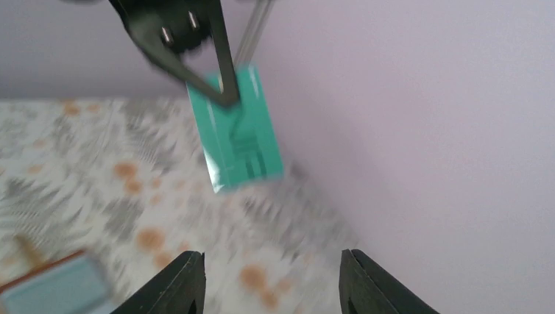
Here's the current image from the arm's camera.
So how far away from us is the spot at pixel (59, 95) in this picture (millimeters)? Around 640 millimeters
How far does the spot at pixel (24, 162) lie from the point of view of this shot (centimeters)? Around 47.8 centimeters
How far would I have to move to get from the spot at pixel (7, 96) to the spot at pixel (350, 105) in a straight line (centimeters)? Around 66.4 centimeters
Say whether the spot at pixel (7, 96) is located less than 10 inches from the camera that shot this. No
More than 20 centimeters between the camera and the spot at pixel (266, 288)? Yes
